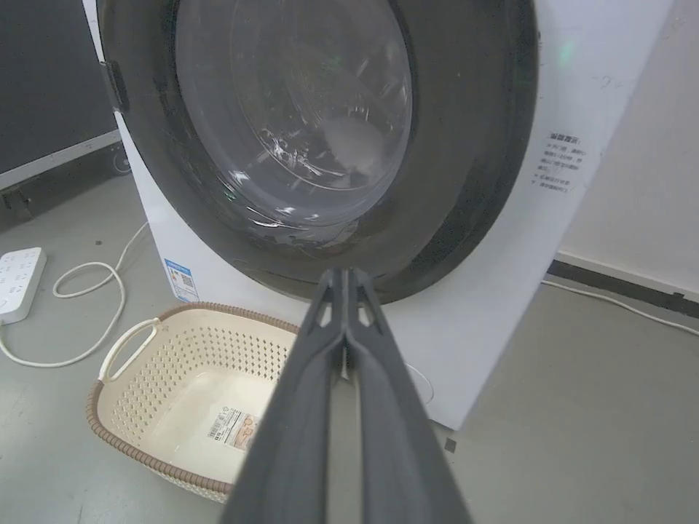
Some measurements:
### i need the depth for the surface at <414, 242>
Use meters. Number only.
0.350

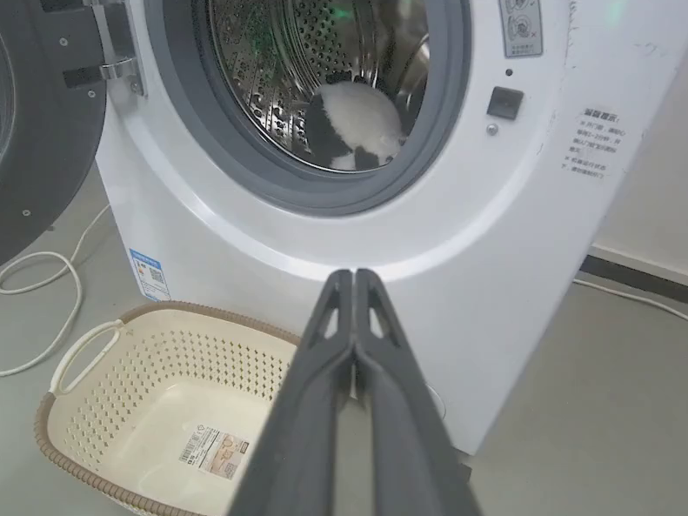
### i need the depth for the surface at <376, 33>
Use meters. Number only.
0.698

